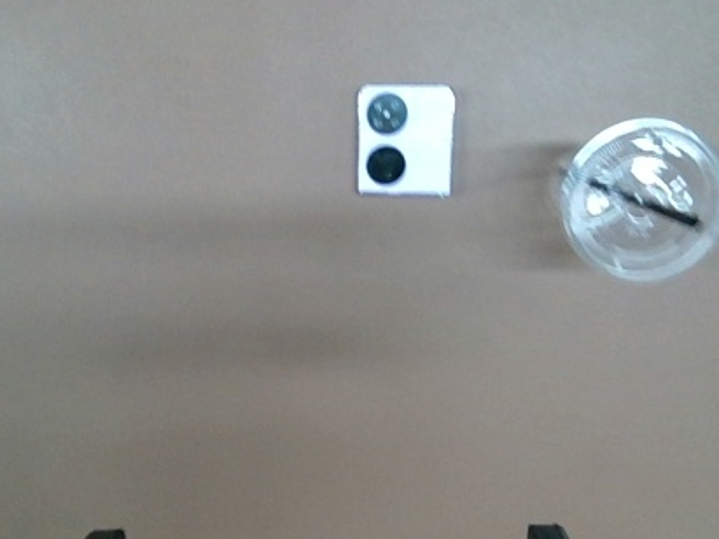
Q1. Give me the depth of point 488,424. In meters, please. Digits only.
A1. 0.591

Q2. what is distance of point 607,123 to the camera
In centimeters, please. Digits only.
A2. 53.0

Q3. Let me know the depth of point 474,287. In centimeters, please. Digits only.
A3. 56.8

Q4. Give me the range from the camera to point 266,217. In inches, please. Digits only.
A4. 22.6

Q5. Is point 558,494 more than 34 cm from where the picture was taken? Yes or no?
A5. Yes

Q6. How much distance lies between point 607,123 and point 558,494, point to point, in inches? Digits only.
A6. 12.8

